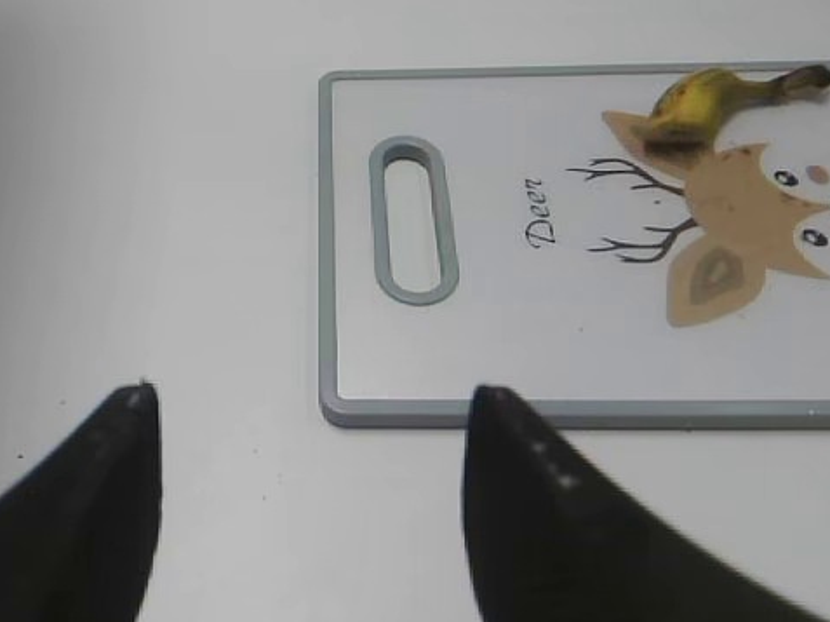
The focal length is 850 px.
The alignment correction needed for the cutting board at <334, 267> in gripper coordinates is 15 mm to the right and 96 mm down.
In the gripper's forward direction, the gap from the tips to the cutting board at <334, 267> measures 288 mm.
